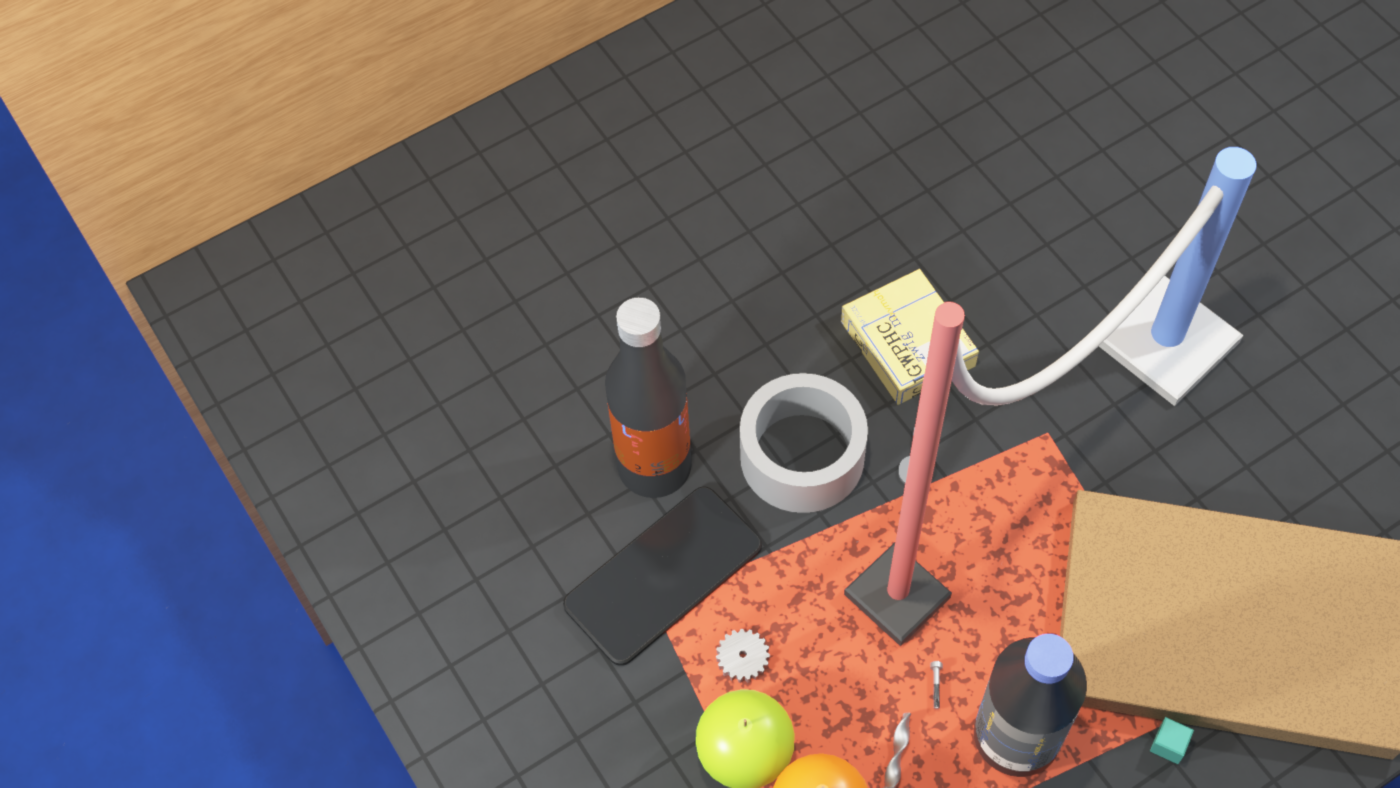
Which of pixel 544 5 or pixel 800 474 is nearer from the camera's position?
pixel 800 474

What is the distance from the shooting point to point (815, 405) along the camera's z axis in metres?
1.43

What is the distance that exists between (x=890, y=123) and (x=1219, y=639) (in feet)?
1.80

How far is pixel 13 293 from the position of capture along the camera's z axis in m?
2.56

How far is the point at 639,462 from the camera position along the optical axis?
1.37 meters

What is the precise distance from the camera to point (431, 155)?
1590 mm

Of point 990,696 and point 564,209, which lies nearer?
point 990,696

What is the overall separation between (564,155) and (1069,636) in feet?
2.02

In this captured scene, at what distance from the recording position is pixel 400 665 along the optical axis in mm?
1357

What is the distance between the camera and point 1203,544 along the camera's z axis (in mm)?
1363

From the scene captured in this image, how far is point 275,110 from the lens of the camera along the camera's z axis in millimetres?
1477

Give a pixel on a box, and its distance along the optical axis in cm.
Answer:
(1236,623), 133.1 cm

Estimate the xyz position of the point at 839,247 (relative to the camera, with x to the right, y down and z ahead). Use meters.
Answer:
(0.120, -0.126, 1.531)

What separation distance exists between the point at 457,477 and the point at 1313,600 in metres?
0.67

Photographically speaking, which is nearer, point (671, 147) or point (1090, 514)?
point (1090, 514)

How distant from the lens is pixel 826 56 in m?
1.63

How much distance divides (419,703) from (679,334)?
0.38m

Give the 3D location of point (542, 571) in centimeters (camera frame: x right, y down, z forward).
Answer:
(-12.4, 13.9, 139.2)
